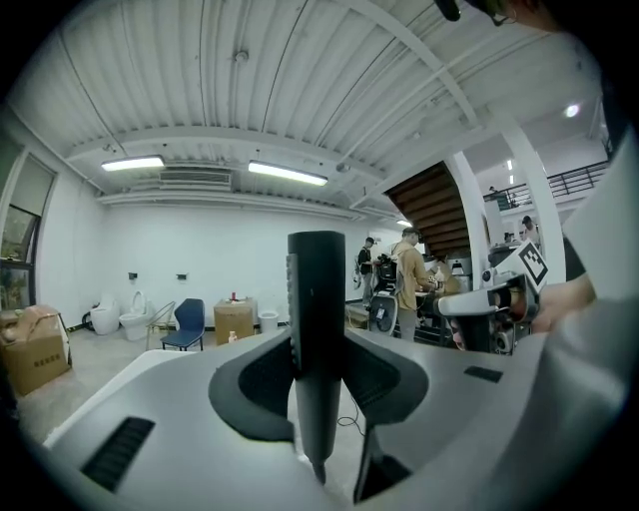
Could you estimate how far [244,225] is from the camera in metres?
2.847

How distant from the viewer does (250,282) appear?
279.1 centimetres

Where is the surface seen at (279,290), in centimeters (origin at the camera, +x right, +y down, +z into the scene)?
(-71.8, 68.8, 301.1)

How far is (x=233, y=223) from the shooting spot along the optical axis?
2758mm

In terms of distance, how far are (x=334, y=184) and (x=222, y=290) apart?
301.3 centimetres

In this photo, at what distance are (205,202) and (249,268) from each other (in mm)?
1621

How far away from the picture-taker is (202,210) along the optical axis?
250.6cm

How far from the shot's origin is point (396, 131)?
1447 millimetres

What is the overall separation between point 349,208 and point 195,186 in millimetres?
3113

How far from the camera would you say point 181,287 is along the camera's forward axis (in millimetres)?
2227

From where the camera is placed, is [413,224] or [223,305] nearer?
[223,305]

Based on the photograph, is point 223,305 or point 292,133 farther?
point 223,305

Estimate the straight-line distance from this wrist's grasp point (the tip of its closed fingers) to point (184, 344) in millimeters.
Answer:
1836

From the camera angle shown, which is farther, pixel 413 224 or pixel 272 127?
pixel 413 224

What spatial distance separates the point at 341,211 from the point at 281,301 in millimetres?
2410

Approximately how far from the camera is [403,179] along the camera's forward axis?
7.074 ft

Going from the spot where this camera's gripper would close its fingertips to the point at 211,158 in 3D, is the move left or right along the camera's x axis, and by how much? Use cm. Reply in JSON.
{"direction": "left", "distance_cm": 157.3}

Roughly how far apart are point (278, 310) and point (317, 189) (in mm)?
2664

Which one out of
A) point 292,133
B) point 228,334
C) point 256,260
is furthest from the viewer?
point 256,260

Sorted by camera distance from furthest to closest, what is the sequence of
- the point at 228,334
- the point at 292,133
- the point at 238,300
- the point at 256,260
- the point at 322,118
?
the point at 256,260 → the point at 238,300 → the point at 228,334 → the point at 292,133 → the point at 322,118

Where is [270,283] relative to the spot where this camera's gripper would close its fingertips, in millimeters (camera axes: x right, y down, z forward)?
(-896, 481, 2844)

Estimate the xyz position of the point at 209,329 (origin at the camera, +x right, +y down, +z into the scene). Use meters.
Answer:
(-1.984, 1.373, 2.351)

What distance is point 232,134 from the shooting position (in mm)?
1346

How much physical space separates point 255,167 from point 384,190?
2272 mm

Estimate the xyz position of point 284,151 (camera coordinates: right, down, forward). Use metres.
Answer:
(-0.385, -1.379, 1.683)

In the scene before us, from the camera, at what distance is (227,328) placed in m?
1.881

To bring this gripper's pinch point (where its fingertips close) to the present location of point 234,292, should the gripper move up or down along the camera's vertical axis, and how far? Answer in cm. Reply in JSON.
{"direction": "down", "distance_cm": 55.7}
